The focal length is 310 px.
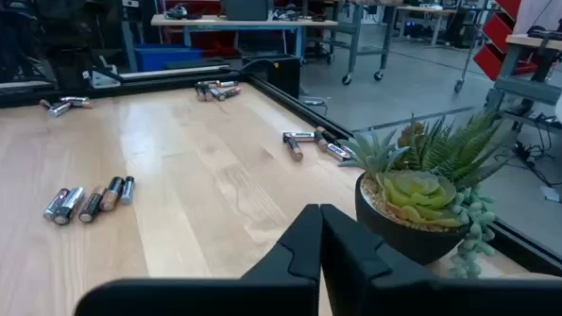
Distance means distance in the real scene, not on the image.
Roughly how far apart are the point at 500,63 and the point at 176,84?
3504mm

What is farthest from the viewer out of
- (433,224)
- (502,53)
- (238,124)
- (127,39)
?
(502,53)

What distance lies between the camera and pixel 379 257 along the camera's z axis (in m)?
0.07

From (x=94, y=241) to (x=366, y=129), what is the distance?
2500mm

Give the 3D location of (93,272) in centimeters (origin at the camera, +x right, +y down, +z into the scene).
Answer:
(-15.7, 9.6, 25.7)

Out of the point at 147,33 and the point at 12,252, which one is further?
the point at 147,33

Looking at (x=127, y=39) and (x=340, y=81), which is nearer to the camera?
(x=127, y=39)

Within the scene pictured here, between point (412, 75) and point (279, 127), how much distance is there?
424.7 centimetres

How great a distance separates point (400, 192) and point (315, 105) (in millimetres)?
2878

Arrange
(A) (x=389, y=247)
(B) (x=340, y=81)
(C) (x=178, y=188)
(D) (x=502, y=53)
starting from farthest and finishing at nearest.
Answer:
(B) (x=340, y=81) > (D) (x=502, y=53) > (C) (x=178, y=188) > (A) (x=389, y=247)

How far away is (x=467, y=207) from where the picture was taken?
0.24m

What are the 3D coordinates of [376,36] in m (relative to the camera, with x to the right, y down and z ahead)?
(1.421, -1.810, 4.515)

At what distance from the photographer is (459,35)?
532.5cm

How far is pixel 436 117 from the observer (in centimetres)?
288.4

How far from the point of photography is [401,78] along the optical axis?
13.277 feet

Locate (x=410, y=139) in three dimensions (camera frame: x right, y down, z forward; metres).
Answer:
(0.114, -0.017, 0.266)

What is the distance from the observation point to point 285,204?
34.6 centimetres

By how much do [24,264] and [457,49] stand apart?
21.025 feet

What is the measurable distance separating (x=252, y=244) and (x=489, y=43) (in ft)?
12.99

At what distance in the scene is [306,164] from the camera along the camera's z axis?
1.391 feet

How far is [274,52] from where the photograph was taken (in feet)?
11.45

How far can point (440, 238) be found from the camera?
226mm
